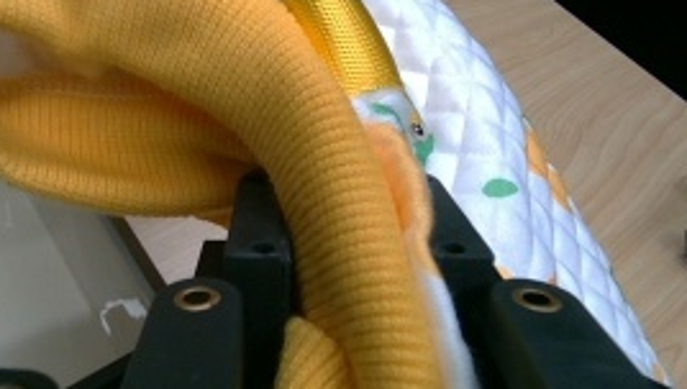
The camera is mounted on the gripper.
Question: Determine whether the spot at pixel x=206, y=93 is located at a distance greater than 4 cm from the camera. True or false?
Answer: true

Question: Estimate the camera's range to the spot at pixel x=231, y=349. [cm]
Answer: Estimated at 6.1 cm.

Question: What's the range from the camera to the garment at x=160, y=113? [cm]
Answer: 9.3 cm, roughly.

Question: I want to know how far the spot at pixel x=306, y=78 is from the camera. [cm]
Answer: I'd estimate 7.8 cm.

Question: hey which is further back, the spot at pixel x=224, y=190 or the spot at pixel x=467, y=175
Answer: The spot at pixel x=467, y=175 is the more distant one.

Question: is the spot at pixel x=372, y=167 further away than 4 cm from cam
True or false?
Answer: true

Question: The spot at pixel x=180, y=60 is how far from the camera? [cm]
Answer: Maybe 8.0 cm.

